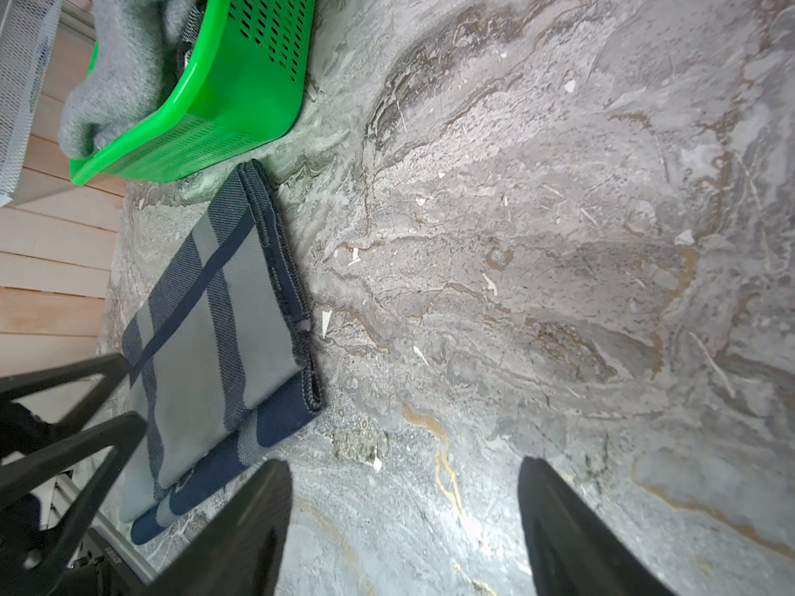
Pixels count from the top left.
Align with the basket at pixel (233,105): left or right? Left
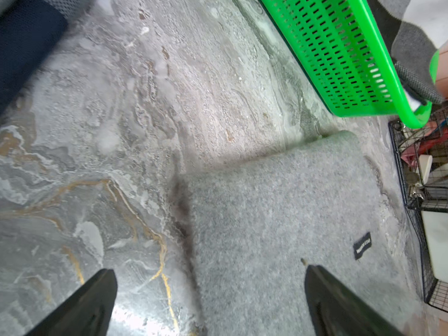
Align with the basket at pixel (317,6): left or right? Right
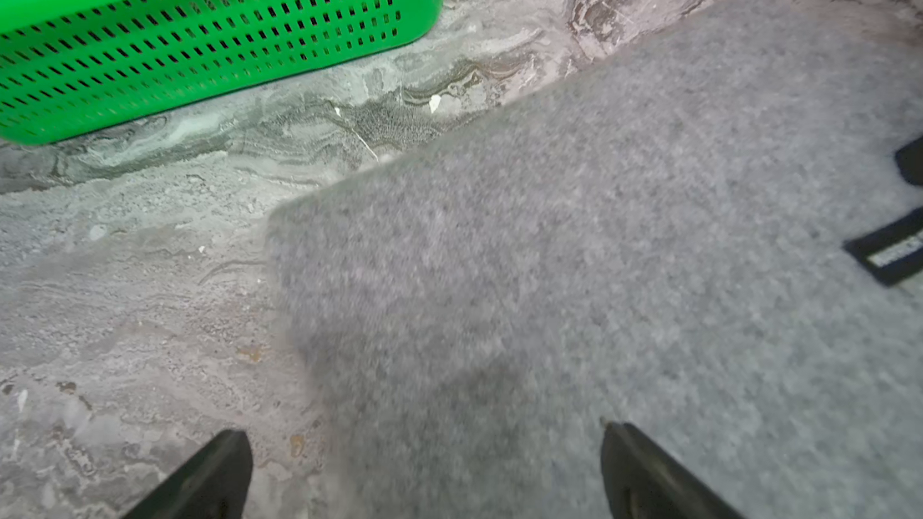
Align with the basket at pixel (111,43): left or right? Left
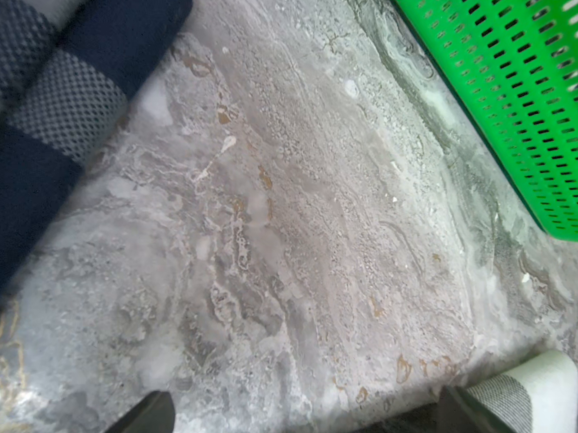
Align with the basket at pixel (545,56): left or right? Right
